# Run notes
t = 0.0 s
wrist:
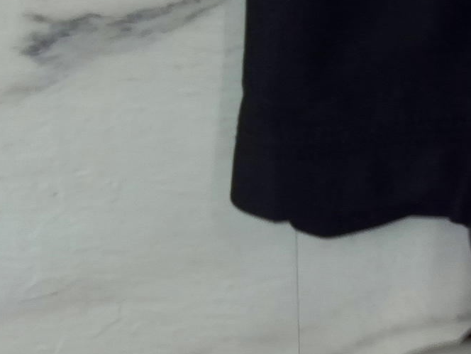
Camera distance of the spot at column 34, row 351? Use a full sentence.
From the lens, the spot at column 34, row 351 is about 9.8 inches away.

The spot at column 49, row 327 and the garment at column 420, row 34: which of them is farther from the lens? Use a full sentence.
Of the spot at column 49, row 327 and the garment at column 420, row 34, the camera is farther from the spot at column 49, row 327.

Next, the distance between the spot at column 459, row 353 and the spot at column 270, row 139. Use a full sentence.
A straight line from the spot at column 459, row 353 to the spot at column 270, row 139 would be 4.7 inches long.

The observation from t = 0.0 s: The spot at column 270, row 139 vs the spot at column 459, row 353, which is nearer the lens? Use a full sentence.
Of the spot at column 270, row 139 and the spot at column 459, row 353, the camera is closer to the spot at column 459, row 353.

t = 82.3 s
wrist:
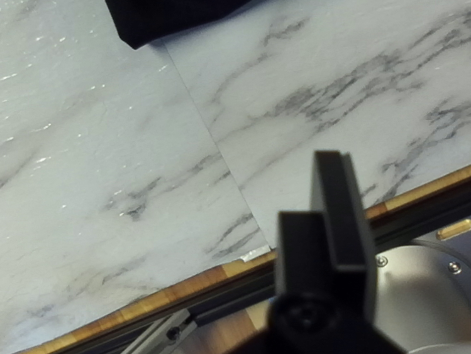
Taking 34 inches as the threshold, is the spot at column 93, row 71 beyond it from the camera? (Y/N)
N.

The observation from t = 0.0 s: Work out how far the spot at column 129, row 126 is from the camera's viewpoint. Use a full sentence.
The distance from the camera to the spot at column 129, row 126 is 8.1 inches.

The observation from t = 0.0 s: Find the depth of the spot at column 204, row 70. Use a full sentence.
The camera sees the spot at column 204, row 70 at a depth of 7.8 inches.

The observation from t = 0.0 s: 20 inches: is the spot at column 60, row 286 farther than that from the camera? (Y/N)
N.

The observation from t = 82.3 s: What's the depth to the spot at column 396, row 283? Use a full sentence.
The range from the camera to the spot at column 396, row 283 is 20.7 inches.

